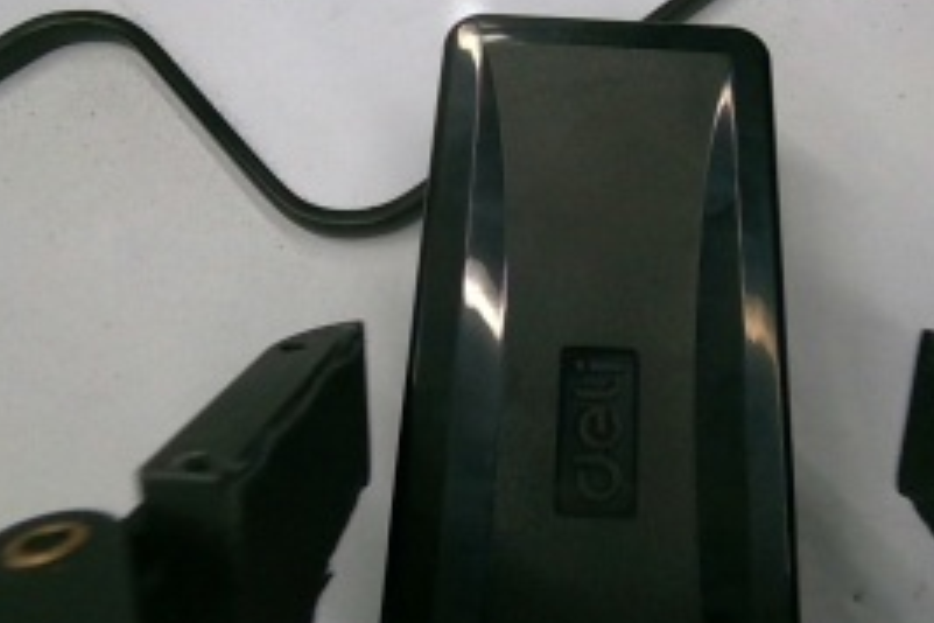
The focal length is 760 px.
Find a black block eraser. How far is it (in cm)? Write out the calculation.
Location: (606, 243)
Edge pixels: (411, 374), (785, 374)
Apparent size = 785 − 411 = 374 px
Physical size ≈ 4.7 cm
Depth = focal length × physical size / apparent size = 760 × 4.7 / 374 = 9.6 cm
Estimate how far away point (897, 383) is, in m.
0.12
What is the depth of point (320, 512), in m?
0.08
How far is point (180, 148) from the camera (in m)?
0.14
